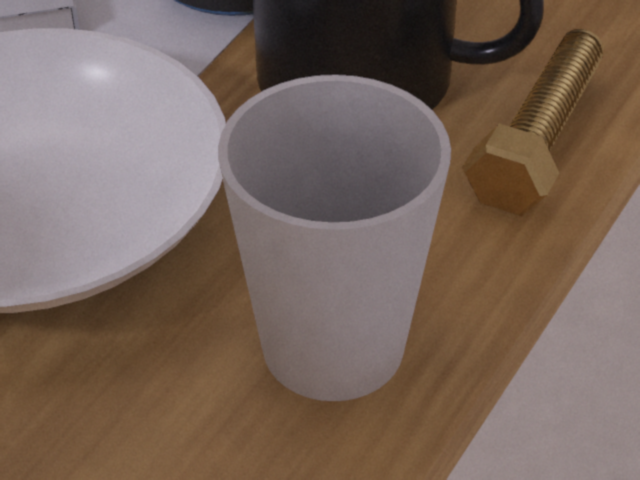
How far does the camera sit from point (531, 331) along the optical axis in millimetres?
518

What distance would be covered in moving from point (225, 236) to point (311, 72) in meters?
0.08

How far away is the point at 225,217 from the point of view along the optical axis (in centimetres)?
54.5

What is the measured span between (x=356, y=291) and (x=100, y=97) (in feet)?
0.64

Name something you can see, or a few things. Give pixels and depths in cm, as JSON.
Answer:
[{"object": "cup", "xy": [336, 271], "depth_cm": 42.0}]

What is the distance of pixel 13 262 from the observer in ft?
1.71

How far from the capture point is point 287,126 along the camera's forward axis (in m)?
0.46

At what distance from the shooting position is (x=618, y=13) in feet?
2.10

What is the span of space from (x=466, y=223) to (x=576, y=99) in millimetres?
78

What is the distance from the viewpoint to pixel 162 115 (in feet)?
1.84

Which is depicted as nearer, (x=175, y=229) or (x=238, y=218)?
(x=238, y=218)

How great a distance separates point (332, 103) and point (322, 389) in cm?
9.9

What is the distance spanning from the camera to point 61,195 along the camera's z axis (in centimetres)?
54.7

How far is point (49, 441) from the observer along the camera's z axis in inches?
18.41

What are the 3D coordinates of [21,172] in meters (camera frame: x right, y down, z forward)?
(-0.122, -0.028, 0.557)

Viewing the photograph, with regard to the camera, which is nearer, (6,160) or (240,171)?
(240,171)

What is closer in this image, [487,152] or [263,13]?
[487,152]

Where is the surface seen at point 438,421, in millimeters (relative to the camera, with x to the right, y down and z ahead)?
(41, 63, 473)
